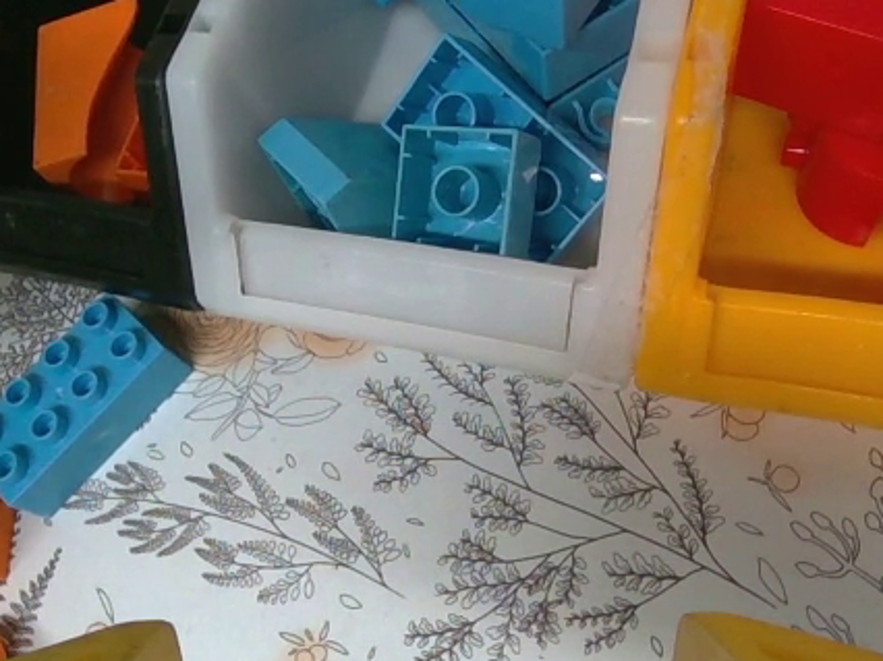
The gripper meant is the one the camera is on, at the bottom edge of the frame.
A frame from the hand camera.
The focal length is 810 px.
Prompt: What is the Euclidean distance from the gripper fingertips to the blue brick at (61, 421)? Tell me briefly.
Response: It measures 17.6 centimetres.

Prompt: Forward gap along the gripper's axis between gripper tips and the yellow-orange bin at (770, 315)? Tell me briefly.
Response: Around 9.0 centimetres to go.

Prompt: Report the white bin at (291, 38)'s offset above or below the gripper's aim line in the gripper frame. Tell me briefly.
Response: Go 5.5 centimetres up.

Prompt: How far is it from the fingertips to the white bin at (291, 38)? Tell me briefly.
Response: I'd put it at 18.6 centimetres.

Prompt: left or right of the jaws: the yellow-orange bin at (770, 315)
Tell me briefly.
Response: Right!

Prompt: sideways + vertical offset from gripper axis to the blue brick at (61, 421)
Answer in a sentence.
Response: It's 10.4 centimetres to the left and 4.7 centimetres down in the gripper's frame.

